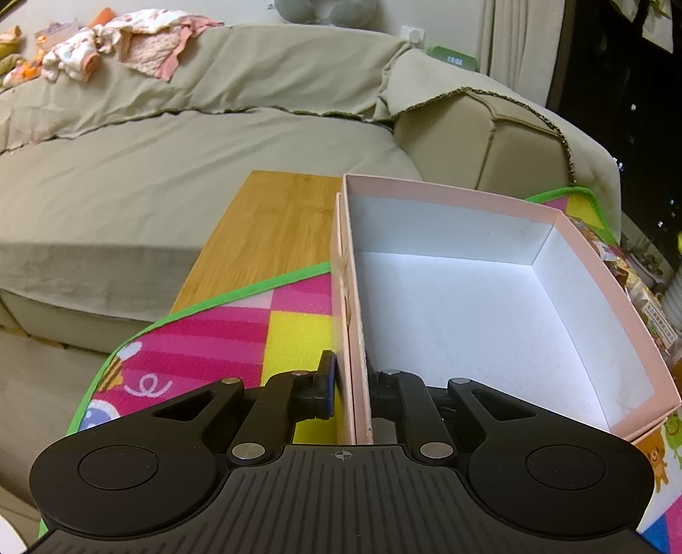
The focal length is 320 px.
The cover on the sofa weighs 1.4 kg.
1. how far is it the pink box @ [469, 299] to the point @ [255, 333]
14.5 cm
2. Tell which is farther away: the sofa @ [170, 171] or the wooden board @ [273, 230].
the sofa
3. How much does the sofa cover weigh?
1.4 kg
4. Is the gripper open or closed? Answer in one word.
Closed
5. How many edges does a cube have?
Twelve edges
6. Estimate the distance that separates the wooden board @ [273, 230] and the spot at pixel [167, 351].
14.9 cm
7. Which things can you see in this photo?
There is a black gripper, an open box with a white inside, a covered sofa, a wooden surface, a colourful mat with a green edge, some cloths and a curtain.
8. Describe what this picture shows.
A black gripper is at the side of an open, empty-looking box on a table with a colourful covering, with a fabric-covered sofa behind it.
